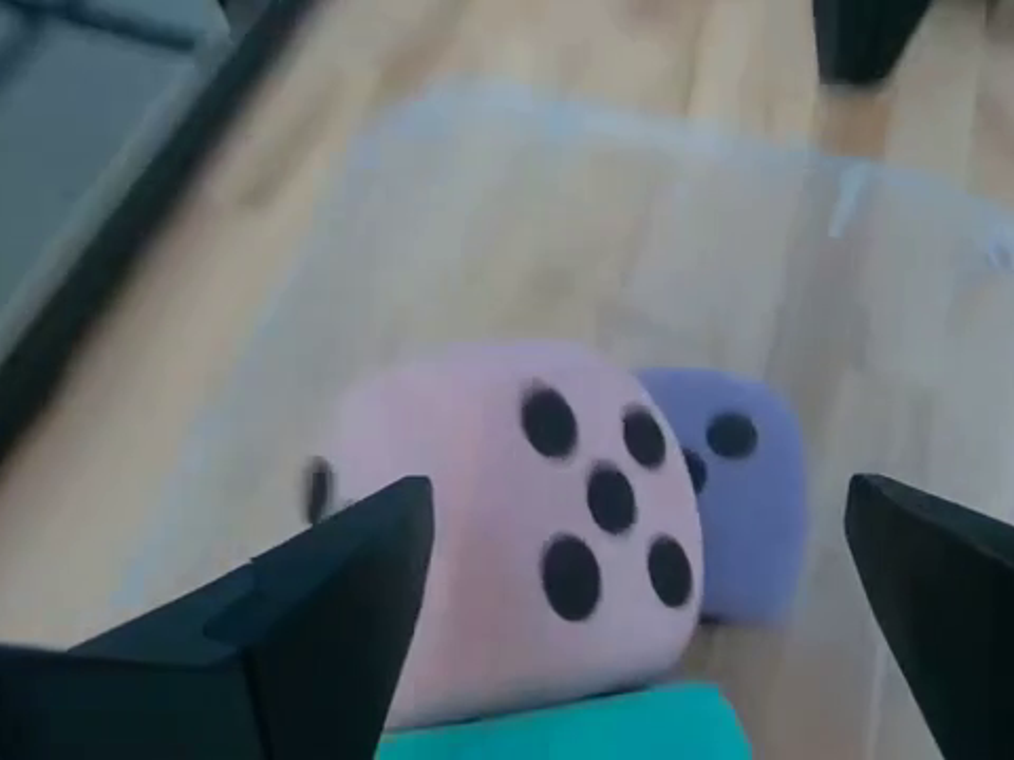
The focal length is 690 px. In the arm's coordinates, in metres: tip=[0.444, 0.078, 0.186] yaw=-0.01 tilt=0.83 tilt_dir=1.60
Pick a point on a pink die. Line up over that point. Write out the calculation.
Pink die: at (562, 594)
Spot straight below the gripper: (644, 568)
Gap right in the picture ≈ -0.016 m
Gap up in the picture ≈ -0.007 m
Picture right, in the arm's axes = (cos(yaw), sin(yaw)) = (cos(-0.01), sin(-0.01)) = (1.000, -0.010)
Picture up, in the arm's axes = (-sin(yaw), cos(yaw)) = (0.010, 1.000)
Move = gap right · picture right + gap up · picture up = -0.016 · (1.000, -0.010) + (-0.007) · (0.010, 1.000) = (-0.016, -0.007) m
New position = tip + move = (0.444, 0.078) + (-0.016, -0.007) = (0.428, 0.071) m
Length of the move = √((-0.016)² + (-0.007)²) = 0.017 m
Lined up already (within 0.02 m)? 0.017 < 0.02, so yes
